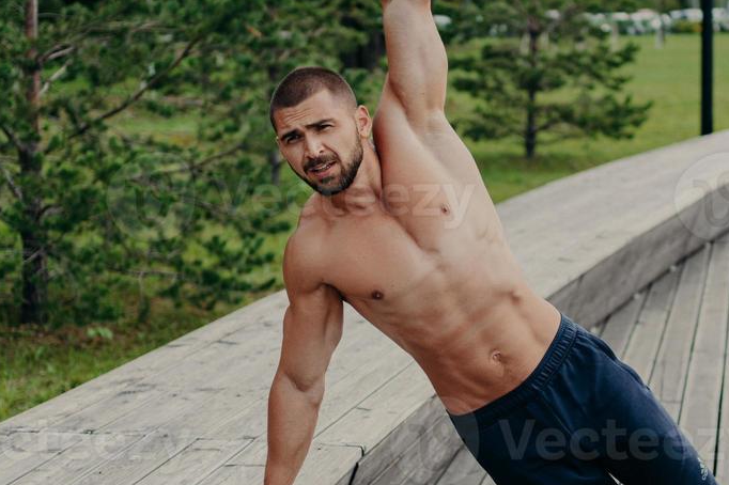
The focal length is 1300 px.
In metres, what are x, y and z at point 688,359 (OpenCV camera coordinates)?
(1.51, 0.55, 5.95)

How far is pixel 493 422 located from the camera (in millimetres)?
2787

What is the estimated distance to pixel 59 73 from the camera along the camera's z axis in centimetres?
840

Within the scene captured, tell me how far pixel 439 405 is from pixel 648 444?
163cm

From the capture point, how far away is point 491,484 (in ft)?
14.8

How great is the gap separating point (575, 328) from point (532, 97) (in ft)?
44.4

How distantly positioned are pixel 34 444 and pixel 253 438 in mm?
615

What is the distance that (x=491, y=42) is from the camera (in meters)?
16.4

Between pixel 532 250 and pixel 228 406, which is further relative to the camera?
pixel 532 250

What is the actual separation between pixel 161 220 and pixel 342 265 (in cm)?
551

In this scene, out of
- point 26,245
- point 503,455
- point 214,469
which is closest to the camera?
point 503,455

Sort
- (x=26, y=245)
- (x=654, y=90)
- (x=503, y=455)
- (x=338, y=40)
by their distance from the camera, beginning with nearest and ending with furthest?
(x=503, y=455), (x=26, y=245), (x=338, y=40), (x=654, y=90)

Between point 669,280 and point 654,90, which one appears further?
point 654,90

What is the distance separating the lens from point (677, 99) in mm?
25899

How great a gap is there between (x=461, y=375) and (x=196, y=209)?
5.66 metres

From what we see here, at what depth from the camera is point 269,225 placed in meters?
8.41

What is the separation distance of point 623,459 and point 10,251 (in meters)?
6.88

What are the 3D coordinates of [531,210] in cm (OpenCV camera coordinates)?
(105, -20, 808)

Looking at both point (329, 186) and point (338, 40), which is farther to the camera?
point (338, 40)

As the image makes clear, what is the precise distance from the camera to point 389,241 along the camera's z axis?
285 centimetres

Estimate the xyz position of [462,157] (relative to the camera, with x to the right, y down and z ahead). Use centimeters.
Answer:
(22, -19, 290)

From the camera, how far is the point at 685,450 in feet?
8.92

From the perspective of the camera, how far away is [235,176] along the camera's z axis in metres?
8.38
